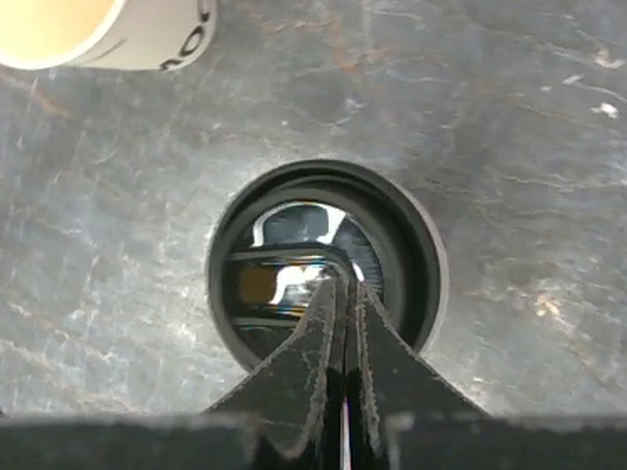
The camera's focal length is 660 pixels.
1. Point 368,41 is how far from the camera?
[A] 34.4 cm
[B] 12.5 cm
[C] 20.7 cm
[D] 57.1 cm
[A] 34.4 cm
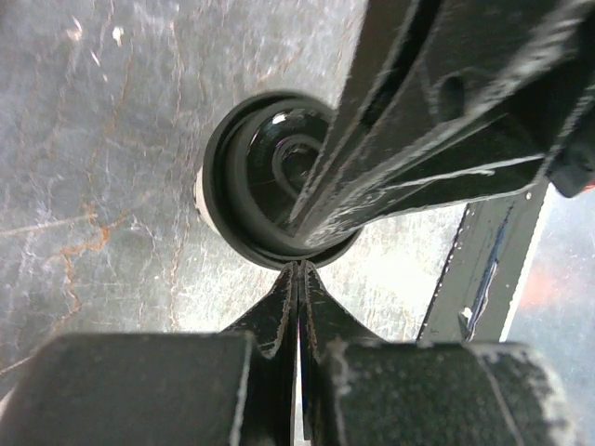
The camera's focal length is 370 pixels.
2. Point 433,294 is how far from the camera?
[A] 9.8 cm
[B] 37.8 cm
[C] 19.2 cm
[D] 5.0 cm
[B] 37.8 cm
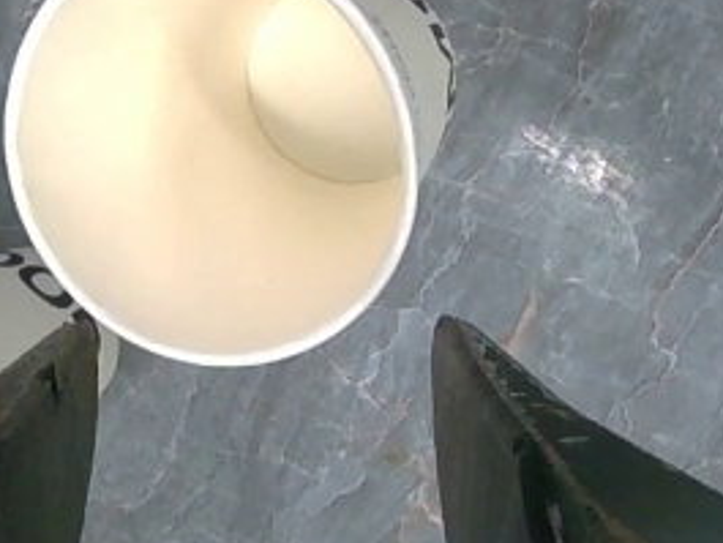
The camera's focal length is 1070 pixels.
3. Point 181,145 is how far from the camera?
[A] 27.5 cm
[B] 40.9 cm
[A] 27.5 cm
